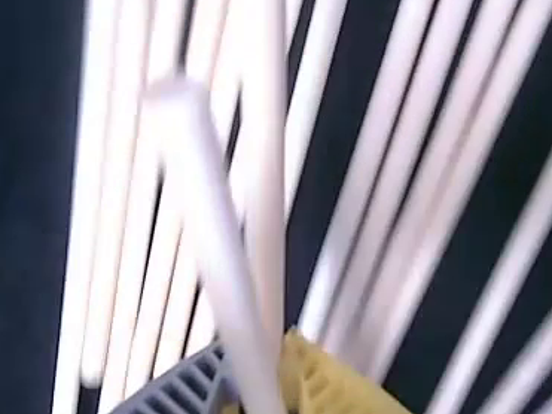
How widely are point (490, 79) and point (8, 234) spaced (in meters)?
0.110

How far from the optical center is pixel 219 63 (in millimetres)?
137

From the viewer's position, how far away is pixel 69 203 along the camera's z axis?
151 mm

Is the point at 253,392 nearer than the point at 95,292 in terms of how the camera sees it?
Yes

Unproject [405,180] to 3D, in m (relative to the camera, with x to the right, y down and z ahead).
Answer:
(0.028, -0.006, 0.146)

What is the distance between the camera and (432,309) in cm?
16.0

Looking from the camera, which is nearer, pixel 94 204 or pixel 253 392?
pixel 253 392

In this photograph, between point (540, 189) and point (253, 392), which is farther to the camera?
point (540, 189)

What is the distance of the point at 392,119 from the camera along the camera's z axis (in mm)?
141

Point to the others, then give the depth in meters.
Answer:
(423, 198), 0.148 meters

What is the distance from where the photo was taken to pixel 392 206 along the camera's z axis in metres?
0.149

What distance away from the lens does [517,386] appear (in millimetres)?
166

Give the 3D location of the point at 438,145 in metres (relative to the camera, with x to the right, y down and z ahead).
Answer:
(0.034, -0.013, 0.143)

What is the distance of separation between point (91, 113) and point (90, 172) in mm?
13

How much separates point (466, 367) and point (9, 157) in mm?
117

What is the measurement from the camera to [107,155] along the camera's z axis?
0.145 metres

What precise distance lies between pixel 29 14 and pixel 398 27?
71 millimetres

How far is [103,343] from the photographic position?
16.4 cm

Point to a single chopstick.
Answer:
(200,198)
